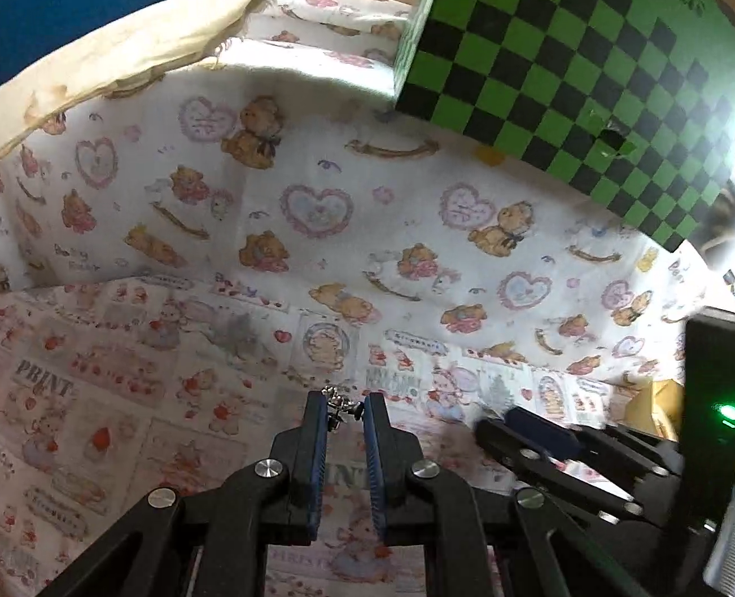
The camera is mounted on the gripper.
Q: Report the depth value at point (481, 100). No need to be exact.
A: 4 inches
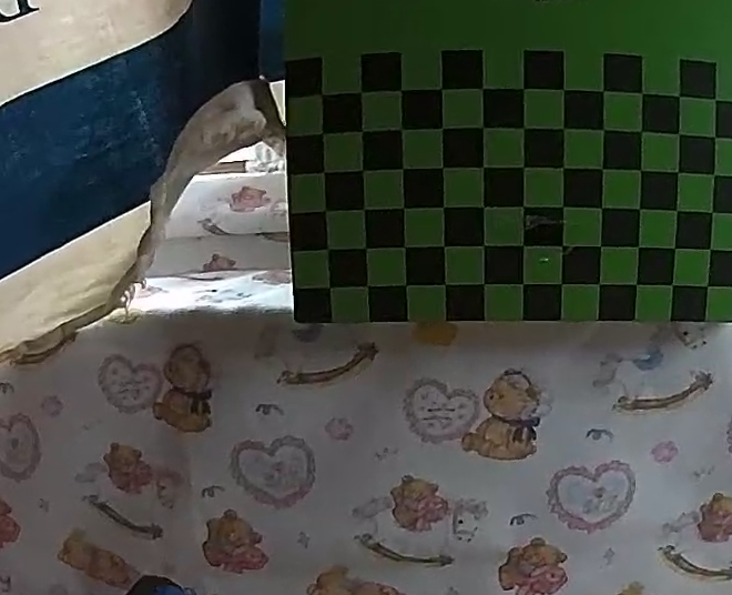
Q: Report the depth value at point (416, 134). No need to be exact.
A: 9 inches
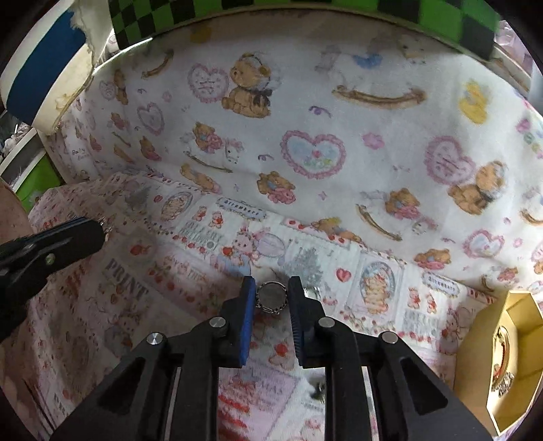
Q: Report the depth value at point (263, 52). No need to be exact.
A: 3 inches
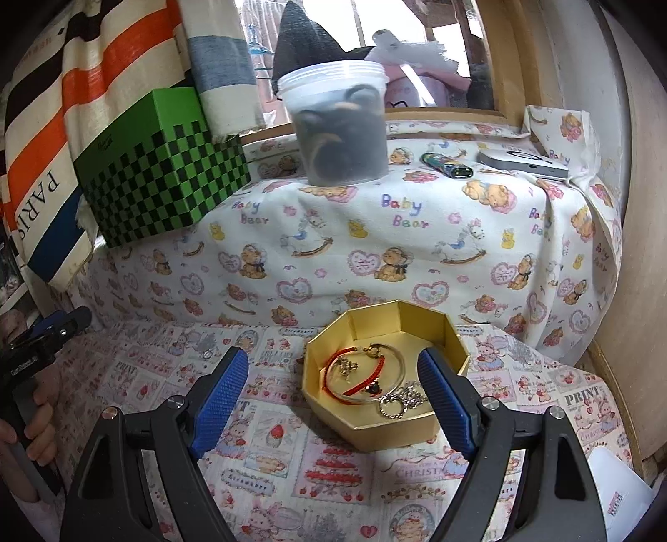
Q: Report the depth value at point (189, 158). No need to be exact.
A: 7 inches
